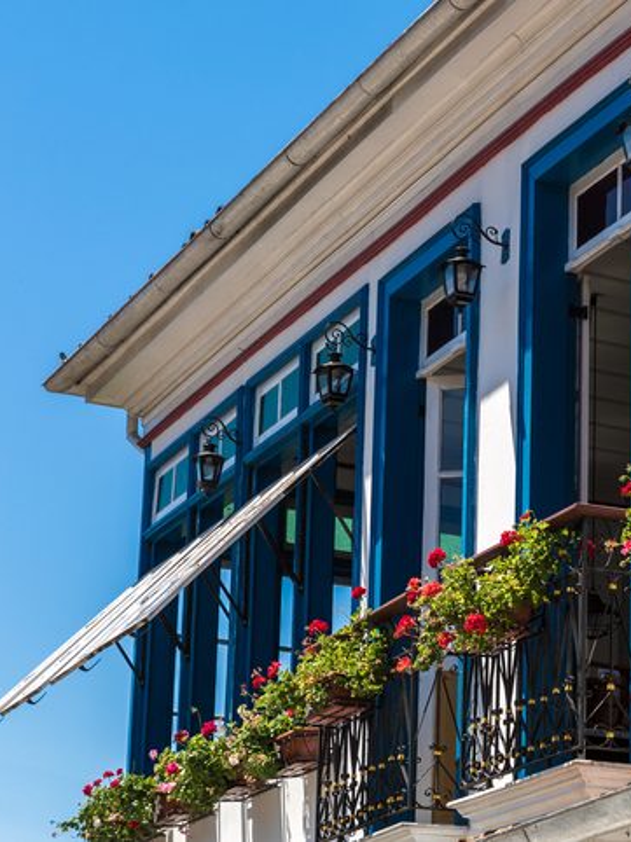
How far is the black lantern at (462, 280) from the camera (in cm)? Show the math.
Edges: (465, 246), (457, 307)
Real span ≈ 31.3 cm
Span in the image = √((465 − 457)² + (307 − 246)²) = 62 px
Focal length ≈ 2610 px
Depth = focal length × real span / span in the image = 2610 × 31.3 / 62 = 1317.6 cm
